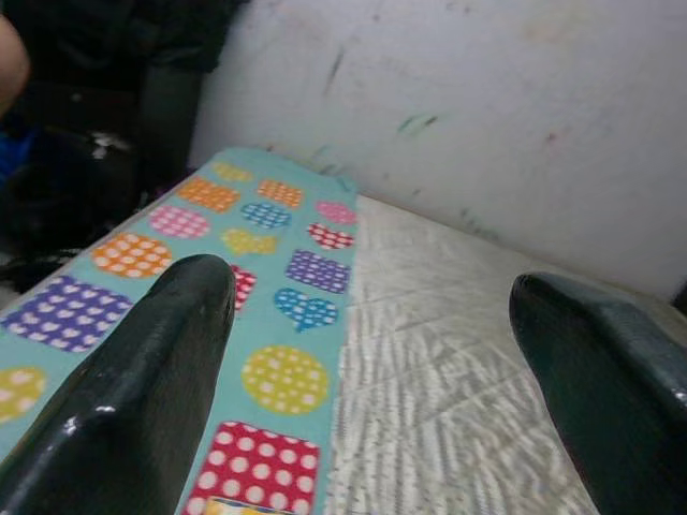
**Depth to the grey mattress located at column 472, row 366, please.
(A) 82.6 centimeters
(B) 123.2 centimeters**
A

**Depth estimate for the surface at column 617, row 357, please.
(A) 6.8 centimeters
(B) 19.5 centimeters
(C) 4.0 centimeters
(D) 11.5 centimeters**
A

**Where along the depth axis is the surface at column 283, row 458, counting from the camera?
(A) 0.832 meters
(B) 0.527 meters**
B

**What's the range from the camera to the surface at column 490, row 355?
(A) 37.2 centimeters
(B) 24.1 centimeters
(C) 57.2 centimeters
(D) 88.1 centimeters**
D

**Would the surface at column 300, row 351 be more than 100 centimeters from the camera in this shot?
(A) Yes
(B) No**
B

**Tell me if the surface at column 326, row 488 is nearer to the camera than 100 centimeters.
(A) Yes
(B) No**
A

